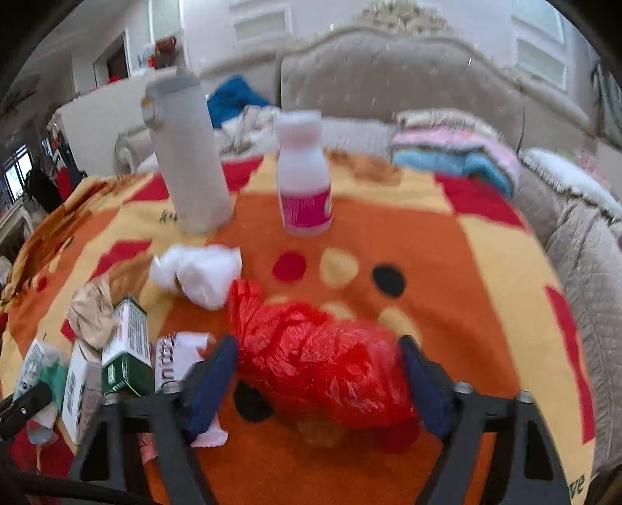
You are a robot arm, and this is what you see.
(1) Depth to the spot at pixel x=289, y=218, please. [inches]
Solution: I'd estimate 8.4 inches.
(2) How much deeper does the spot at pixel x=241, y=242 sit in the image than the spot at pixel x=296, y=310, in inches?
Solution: Something like 4.1 inches.
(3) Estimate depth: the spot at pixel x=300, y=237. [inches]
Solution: Its depth is about 8.5 inches.
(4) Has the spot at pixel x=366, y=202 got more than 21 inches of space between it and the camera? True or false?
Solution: False
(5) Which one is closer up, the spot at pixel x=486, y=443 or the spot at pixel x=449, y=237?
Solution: The closer one is the spot at pixel x=486, y=443.
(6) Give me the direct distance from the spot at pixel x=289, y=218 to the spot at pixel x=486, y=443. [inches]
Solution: My estimate is 9.0 inches.
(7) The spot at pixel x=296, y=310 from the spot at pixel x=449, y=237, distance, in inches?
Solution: Looks like 7.0 inches.
